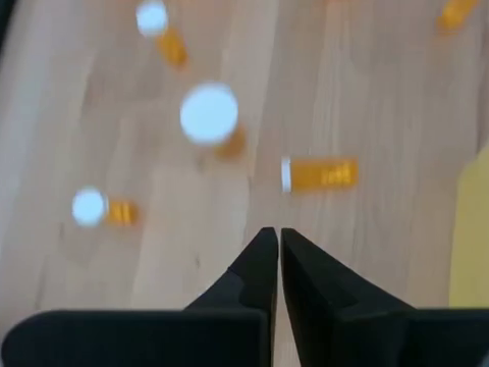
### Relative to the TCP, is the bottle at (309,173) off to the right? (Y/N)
Y

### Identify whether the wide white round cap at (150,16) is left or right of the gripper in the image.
Left, no doubt.

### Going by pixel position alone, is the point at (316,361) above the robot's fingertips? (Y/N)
N.

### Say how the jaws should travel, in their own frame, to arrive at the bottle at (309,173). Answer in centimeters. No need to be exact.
In the end effector's frame, the offset from the fingertips to the bottle at (309,173) is 4 centimetres to the right, 3 centimetres down and 18 centimetres forward.

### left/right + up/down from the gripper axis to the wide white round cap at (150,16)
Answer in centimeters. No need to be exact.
Shift 9 centimetres to the left and 9 centimetres up.

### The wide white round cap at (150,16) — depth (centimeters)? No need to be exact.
Roughly 27 centimetres.

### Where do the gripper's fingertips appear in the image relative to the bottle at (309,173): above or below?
The gripper's fingertips appear below the bottle at (309,173) in the image.

